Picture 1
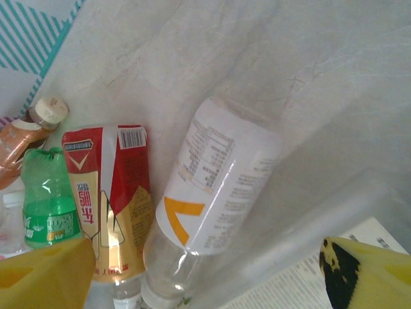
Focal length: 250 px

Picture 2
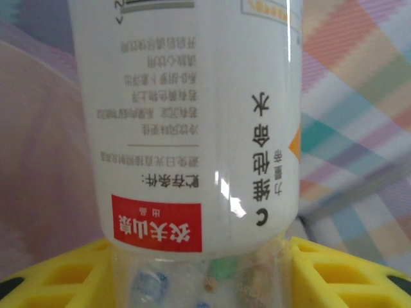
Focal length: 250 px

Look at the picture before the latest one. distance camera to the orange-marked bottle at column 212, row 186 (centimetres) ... 16
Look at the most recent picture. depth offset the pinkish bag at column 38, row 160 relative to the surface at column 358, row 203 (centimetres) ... -54
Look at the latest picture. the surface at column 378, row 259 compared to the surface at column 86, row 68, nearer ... surface at column 86, row 68
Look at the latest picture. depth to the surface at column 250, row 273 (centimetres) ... 7
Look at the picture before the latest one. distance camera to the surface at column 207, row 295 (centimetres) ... 19
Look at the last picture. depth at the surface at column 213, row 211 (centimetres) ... 6
